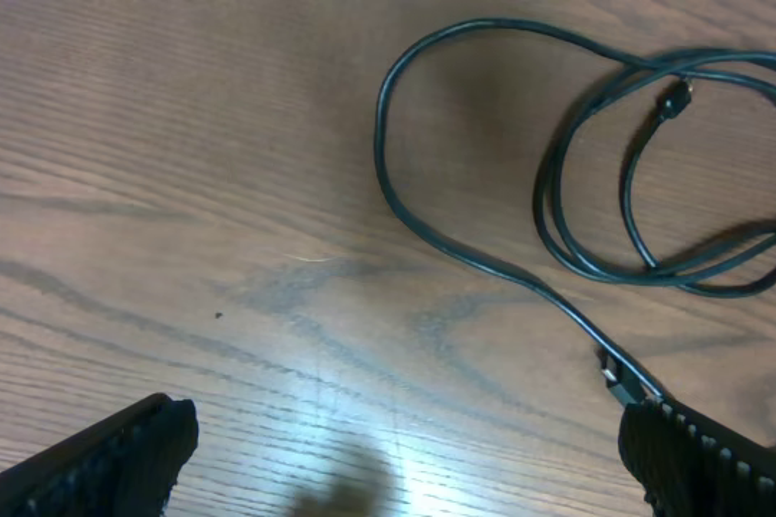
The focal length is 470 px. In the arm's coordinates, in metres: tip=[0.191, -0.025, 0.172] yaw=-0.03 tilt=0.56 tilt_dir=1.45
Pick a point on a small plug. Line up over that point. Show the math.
Small plug: pixel (676, 98)
Spot straight below the gripper: (393, 347)
Gap right in the picture ≈ 0.176 m
Gap up in the picture ≈ 0.157 m
Picture right, in the arm's axes = (cos(yaw), sin(yaw)) = (cos(-0.03), sin(-0.03)) = (1.000, -0.030)
Picture up, in the arm's axes = (-sin(yaw), cos(yaw)) = (0.030, 1.000)
Move = gap right · picture right + gap up · picture up = 0.176 · (1.000, -0.030) + 0.157 · (0.030, 1.000) = (0.181, 0.152) m
Goal = tip + move = (0.191, -0.025) + (0.181, 0.152) = (0.372, 0.127) m
Distance to move = √(0.181² + 0.152²) = 0.236 m
Lined up before the move (within 0.02 m)? 0.236 ≥ 0.02, so no
